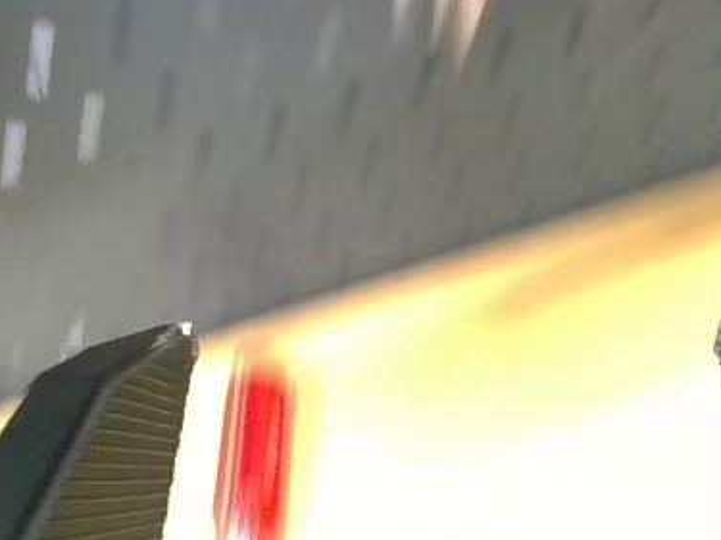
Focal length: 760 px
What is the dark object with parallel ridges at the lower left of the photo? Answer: It is a finger of the gripper.
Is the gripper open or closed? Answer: It is open.
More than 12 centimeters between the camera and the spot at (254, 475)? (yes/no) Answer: yes
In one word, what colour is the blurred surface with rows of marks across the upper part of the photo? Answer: Grey
